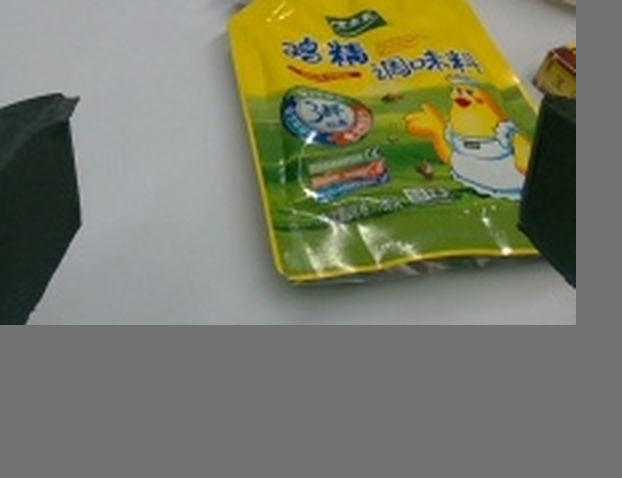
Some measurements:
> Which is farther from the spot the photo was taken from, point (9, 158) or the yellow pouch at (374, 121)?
the yellow pouch at (374, 121)
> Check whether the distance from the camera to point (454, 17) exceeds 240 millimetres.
yes
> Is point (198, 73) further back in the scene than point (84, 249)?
yes
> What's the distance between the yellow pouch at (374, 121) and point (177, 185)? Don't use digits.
ninety-one millimetres
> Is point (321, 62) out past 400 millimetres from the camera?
no
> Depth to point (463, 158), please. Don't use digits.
two hundred fifty-three millimetres
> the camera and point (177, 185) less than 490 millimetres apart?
yes
